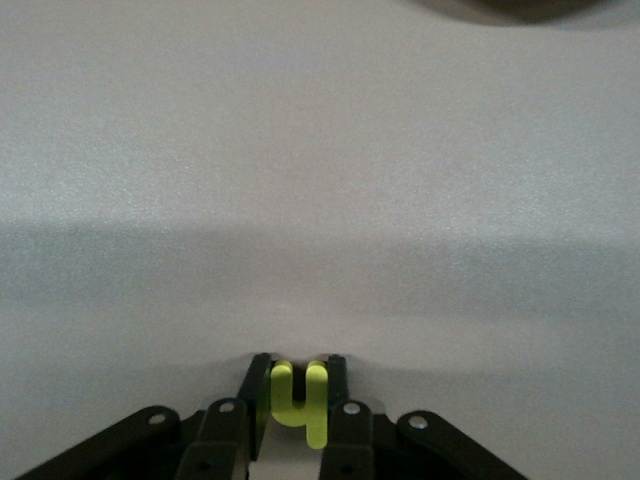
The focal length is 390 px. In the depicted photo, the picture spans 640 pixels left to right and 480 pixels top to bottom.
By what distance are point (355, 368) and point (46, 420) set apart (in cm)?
12.7

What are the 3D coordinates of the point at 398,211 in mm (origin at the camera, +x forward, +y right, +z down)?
(159, 31, -13)

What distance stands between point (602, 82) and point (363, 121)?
0.102 metres

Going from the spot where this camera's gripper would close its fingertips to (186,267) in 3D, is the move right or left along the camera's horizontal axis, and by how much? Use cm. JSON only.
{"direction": "left", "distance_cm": 4.5}

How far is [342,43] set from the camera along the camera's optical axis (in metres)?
0.157

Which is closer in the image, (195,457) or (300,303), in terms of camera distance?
(195,457)

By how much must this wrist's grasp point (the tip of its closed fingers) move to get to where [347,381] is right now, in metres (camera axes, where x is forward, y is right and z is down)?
(-0.024, 0.019, -0.013)

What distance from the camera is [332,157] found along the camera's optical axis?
0.518 feet

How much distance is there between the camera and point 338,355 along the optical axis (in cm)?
16.0

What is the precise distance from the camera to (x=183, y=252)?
0.156m

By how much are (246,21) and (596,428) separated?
0.224 m

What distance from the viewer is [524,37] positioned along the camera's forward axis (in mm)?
159

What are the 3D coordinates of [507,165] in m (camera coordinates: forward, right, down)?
(0.161, 0.077, -0.033)

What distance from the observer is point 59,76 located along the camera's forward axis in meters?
0.153

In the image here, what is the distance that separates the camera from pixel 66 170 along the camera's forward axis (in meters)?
0.154

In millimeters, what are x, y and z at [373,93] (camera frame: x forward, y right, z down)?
(158, 21, -62)

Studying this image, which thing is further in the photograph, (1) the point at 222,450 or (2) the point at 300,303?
(2) the point at 300,303

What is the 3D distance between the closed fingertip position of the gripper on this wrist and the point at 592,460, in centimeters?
12.9

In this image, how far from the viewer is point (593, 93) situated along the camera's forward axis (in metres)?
0.161

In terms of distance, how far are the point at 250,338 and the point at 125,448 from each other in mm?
63

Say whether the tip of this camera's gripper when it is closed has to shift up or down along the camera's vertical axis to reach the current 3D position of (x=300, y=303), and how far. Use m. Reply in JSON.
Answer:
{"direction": "up", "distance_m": 0.038}

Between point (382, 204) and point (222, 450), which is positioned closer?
point (222, 450)

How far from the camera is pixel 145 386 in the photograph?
157 mm

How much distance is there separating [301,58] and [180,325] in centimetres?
11.9

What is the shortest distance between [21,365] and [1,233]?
0.176ft
